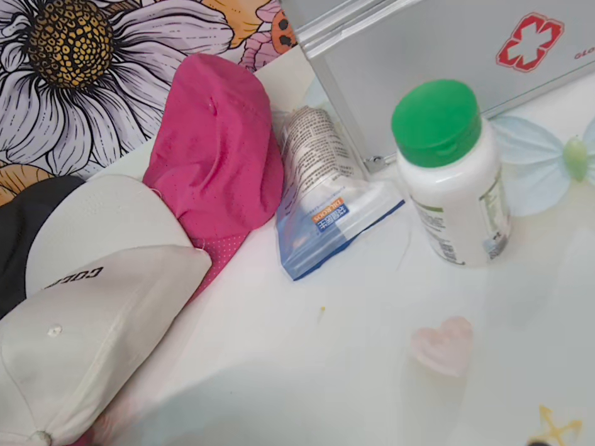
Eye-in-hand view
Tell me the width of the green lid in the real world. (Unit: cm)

Around 3.8 cm

